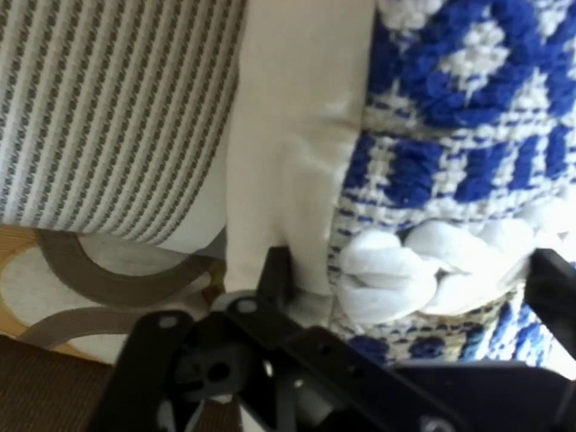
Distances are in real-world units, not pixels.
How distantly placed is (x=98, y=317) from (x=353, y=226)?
0.247 meters

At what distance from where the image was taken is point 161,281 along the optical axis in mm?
322

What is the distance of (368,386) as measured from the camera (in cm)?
7.8

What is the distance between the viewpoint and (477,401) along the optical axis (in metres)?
0.082

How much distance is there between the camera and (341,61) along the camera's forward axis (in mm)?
113

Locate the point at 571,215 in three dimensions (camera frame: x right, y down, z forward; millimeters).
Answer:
(97, 0, 143)

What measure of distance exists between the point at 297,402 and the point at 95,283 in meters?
0.243

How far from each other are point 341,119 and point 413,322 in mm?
69

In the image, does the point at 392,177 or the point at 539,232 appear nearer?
the point at 392,177

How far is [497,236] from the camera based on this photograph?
13.3 cm

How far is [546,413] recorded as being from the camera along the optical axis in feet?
0.255

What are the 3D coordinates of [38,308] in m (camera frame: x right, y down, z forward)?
(-0.163, 0.061, 0.304)

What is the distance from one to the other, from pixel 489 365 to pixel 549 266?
64 millimetres

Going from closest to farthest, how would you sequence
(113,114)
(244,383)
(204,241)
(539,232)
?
(244,383), (539,232), (113,114), (204,241)

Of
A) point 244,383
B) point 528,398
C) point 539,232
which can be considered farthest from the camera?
point 539,232

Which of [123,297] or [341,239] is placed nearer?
[341,239]

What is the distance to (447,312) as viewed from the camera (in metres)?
0.137

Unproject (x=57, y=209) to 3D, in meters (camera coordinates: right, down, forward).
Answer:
(-0.113, -0.003, 0.226)

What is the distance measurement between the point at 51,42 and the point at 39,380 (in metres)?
0.249

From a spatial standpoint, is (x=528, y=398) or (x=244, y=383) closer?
(x=528, y=398)

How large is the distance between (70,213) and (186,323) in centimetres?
14.8

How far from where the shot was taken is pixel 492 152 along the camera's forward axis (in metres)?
0.120

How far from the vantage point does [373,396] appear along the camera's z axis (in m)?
0.075
